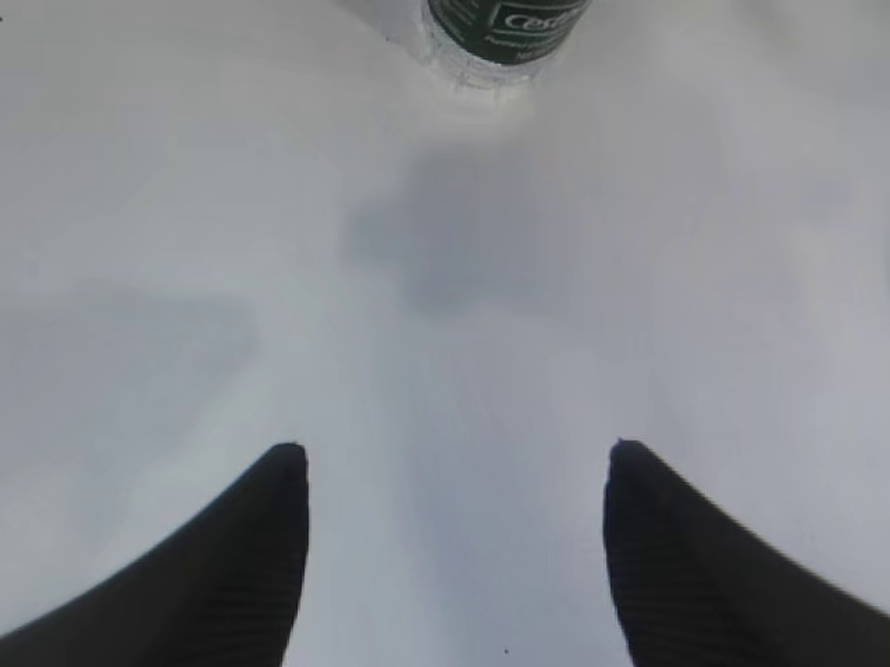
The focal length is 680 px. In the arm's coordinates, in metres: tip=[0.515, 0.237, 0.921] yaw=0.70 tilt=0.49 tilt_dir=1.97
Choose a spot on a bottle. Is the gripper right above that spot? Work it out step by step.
Bottle: pixel (490, 42)
Going straight down, the gripper lands at: (398, 433)
Error right in the image: about 0.023 m
Error up in the image: about 0.122 m
Image right, in the arm's axes = (cos(yaw), sin(yaw)) = (cos(0.70), sin(0.70)) = (0.765, 0.644)
Image up, in the arm's axes = (-sin(yaw), cos(yaw)) = (-0.644, 0.765)
Move = error right * image right + error up * image up = 0.023 * (0.765, 0.644) + 0.122 * (-0.644, 0.765) = (-0.061, 0.108) m
Target = tip + move = (0.515, 0.237) + (-0.061, 0.108) = (0.454, 0.345) m
Length of the move = sqrt((-0.061)^2 + 0.108^2) = 0.124 m
Lined up (within 0.02 m)? 0.124 >= 0.02, so no
